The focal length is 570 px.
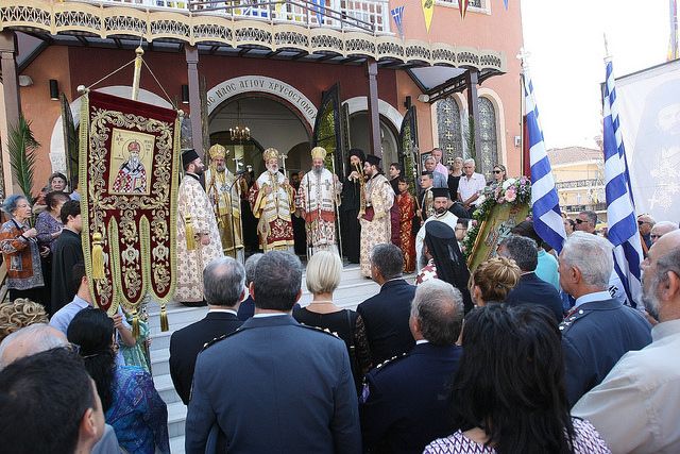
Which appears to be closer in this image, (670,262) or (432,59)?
(670,262)

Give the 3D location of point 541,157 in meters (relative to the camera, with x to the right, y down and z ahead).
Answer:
(1.76, -0.61, 4.96)

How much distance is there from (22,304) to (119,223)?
151 centimetres

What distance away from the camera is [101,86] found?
9.95 metres

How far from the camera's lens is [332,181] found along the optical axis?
361 inches

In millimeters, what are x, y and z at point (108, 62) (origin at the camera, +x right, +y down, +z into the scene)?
(-4099, -2921, 10031)

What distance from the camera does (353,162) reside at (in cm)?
951

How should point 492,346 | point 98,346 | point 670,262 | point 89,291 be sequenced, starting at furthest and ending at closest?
1. point 89,291
2. point 98,346
3. point 670,262
4. point 492,346

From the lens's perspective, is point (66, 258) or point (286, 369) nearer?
point (286, 369)

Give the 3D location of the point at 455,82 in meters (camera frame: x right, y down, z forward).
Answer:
(2.51, -3.15, 12.33)

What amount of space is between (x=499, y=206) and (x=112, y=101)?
12.7 feet

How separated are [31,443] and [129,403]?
1317mm

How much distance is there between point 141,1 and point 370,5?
4.89m

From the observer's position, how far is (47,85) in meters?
9.66

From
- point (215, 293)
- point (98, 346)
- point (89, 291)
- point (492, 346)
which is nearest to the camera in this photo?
point (492, 346)

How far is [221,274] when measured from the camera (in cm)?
290

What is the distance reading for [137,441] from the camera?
8.04ft

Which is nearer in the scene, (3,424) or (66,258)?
(3,424)

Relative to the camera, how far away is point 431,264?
185 inches

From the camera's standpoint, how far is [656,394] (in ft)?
5.32

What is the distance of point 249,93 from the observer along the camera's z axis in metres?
11.6

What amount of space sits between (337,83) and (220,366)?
8.55 meters

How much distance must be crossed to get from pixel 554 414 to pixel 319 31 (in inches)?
345
